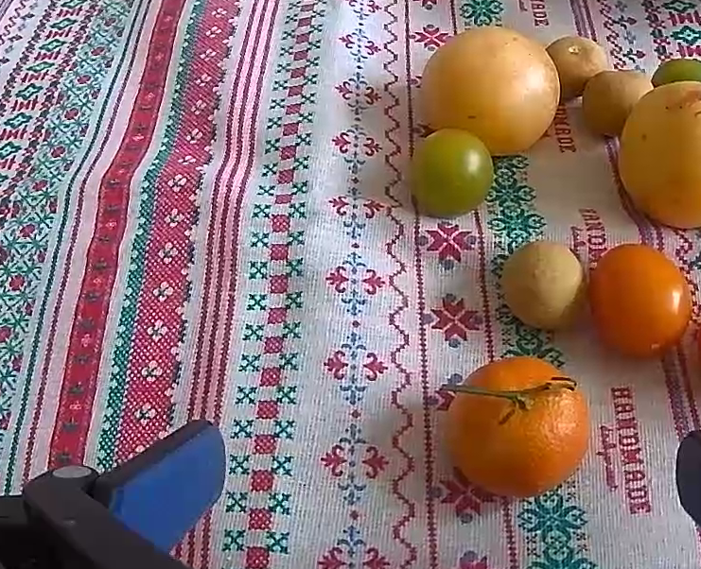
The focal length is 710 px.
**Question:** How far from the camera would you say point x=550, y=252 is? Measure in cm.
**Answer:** About 20.5 cm

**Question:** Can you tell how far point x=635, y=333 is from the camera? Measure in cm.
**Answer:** About 19.2 cm

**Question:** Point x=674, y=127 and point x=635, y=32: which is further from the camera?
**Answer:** Point x=635, y=32

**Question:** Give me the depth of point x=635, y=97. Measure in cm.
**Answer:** About 23.7 cm

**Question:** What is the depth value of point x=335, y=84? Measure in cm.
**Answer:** About 27.1 cm

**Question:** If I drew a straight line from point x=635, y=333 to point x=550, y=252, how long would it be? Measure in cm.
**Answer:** About 3.5 cm

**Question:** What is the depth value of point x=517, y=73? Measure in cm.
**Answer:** About 23.0 cm

